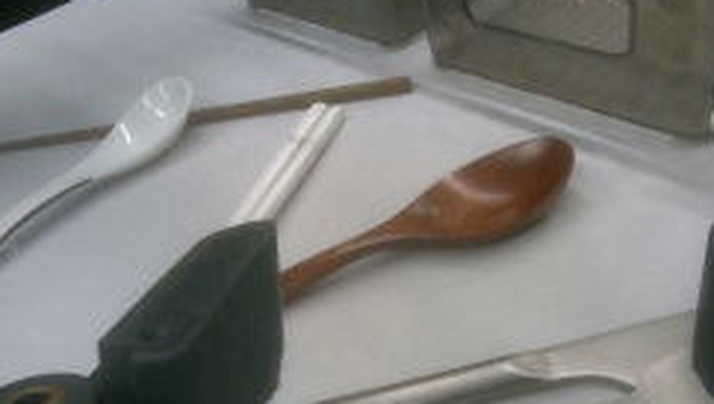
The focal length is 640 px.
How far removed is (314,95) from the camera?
1.103 feet

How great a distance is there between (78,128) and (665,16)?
0.306 metres

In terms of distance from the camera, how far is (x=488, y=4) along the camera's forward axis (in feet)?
0.920

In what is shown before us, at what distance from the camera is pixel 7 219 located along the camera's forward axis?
301 millimetres

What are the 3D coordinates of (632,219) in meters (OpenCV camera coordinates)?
(0.101, 0.006, 0.224)

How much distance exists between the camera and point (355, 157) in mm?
293

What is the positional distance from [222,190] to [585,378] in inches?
7.20

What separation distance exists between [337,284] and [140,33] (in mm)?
295

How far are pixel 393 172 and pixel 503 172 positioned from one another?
0.058m

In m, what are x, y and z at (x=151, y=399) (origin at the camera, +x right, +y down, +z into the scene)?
(-0.020, 0.020, 0.067)

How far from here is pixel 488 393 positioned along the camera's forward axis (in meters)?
0.184

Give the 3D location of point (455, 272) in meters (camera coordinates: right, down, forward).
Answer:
(0.036, 0.025, 0.227)

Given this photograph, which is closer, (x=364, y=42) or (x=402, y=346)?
(x=402, y=346)

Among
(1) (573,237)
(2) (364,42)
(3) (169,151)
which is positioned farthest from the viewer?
(2) (364,42)

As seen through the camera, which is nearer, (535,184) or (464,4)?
(535,184)

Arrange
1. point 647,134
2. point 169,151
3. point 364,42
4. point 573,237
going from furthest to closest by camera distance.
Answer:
point 364,42 → point 169,151 → point 647,134 → point 573,237

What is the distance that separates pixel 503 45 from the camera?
289mm

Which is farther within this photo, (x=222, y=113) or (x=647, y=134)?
(x=222, y=113)

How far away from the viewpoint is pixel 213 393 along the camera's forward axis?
7.4 cm

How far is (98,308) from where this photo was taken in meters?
0.260

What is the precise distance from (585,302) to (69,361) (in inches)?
7.24

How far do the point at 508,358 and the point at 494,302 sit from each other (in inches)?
1.02

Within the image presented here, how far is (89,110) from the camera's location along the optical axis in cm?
38.8
